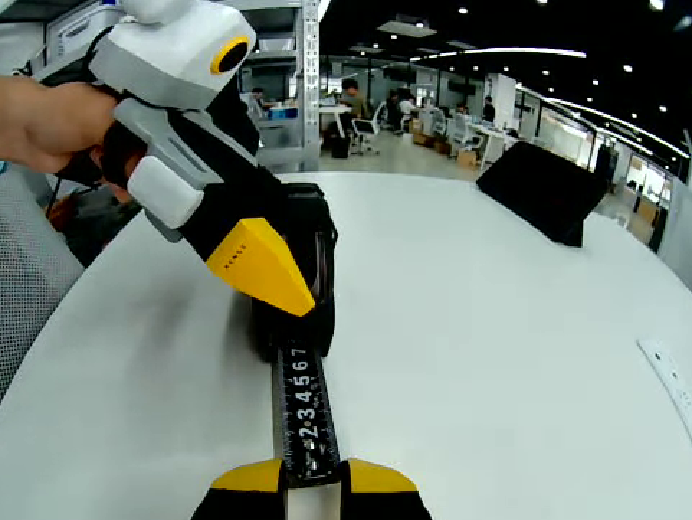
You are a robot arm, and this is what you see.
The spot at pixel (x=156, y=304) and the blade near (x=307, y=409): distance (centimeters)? approx. 15.8 cm
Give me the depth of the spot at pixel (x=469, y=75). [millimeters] approx. 5281 mm
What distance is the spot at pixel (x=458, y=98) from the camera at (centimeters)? approx. 560.9 cm
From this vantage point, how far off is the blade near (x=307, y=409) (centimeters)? approx. 12.1 cm
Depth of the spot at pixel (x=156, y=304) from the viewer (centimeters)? approx. 20.3 cm
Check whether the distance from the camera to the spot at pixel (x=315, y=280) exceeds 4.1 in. yep
